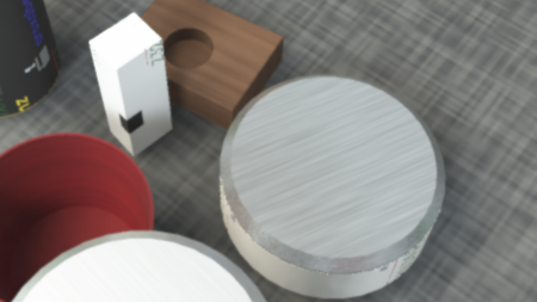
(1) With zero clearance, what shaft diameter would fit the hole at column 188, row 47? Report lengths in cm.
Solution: 2.2
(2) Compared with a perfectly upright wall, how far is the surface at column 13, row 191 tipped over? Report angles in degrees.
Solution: 9
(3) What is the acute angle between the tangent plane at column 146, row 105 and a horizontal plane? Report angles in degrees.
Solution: 90
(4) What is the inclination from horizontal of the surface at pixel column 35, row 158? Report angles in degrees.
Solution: 82
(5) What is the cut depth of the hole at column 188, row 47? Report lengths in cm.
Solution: 0.9
